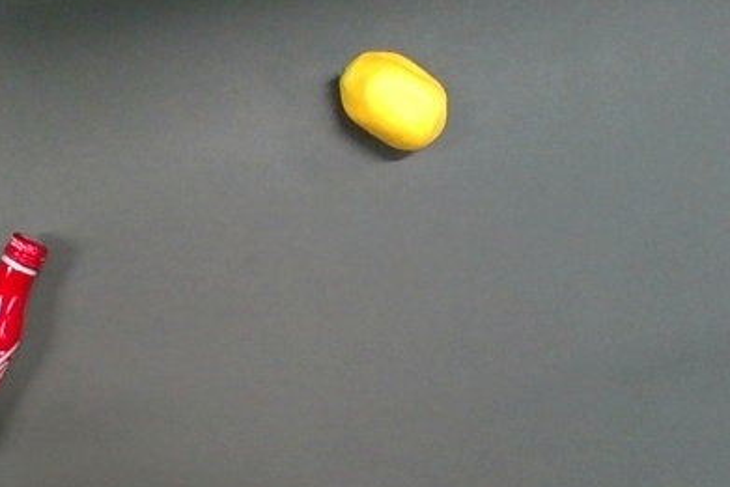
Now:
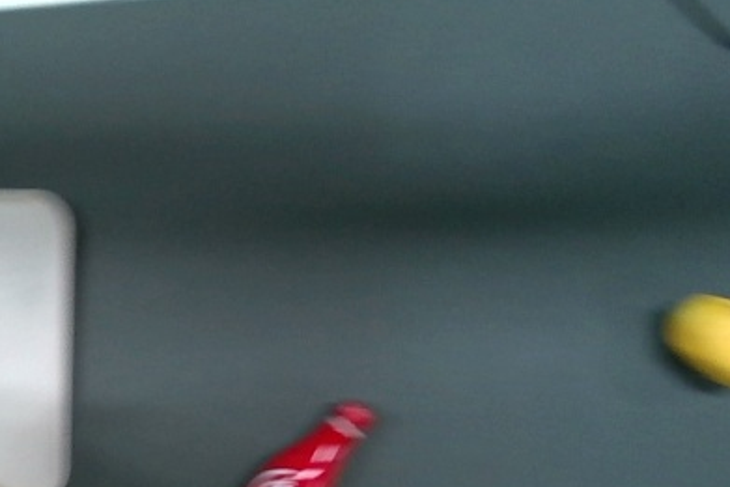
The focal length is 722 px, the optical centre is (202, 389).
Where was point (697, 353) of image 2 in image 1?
[373, 119]
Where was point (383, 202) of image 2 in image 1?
out of view
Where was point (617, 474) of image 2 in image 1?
[318, 262]
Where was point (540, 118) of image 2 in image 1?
out of view
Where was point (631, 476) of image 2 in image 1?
[333, 261]
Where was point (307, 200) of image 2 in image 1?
out of view
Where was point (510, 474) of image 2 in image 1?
[212, 282]
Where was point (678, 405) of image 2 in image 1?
[367, 179]
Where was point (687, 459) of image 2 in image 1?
[384, 234]
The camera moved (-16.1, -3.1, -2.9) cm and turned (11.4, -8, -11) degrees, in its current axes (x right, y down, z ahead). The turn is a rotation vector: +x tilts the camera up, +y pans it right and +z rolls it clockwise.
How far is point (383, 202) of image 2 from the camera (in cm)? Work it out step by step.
Match in image 1: out of view, so can't triangulate
Depth by eye ≈ 58.0 cm
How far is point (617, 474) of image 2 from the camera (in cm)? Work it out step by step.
Match in image 1: (318, 262)
Lens distortion: small
With the camera's turn undone = (318, 262) rotated by (-11.4, 8, 11) degrees = (431, 439)
Parallax in x = 431 - 617 = -186 px
Pixels from centre = 431 - 202 = 229 px
Depth = (focal length * move right - pixels from centre * move ahead) / parallax = (722 * (-16.1) - 229 * (-2.9)) / (-186) = (-11624.2 - (-664.1)) / (-186) = -10960.1 / (-186) = 58.9 cm
